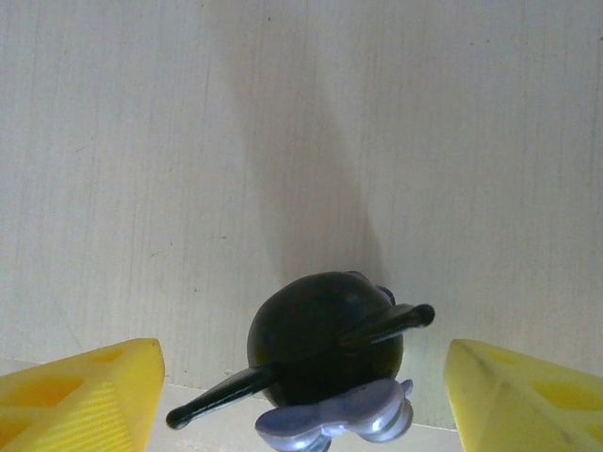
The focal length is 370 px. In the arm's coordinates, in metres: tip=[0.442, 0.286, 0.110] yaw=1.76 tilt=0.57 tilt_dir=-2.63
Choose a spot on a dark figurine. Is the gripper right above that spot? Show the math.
Dark figurine: at (325, 346)
Where the gripper would land: (305, 358)
Error right in the picture ≈ 0.008 m
Error up in the picture ≈ 0.009 m
Picture right, in the arm's axes = (cos(yaw), sin(yaw)) = (cos(1.76), sin(1.76)) = (-0.188, 0.982)
Picture up, in the arm's axes = (-sin(yaw), cos(yaw)) = (-0.982, -0.188)
Move = error right × picture right + error up × picture up = 0.008 × (-0.188, 0.982) + 0.009 × (-0.982, -0.188) = (-0.010, 0.006) m
Target = tip + move = (0.442, 0.286) + (-0.010, 0.006) = (0.432, 0.292) m
Distance to move = √((-0.010)² + 0.006²) = 0.012 m
Lined up (within 0.02 m)? 0.012 < 0.02, so yes
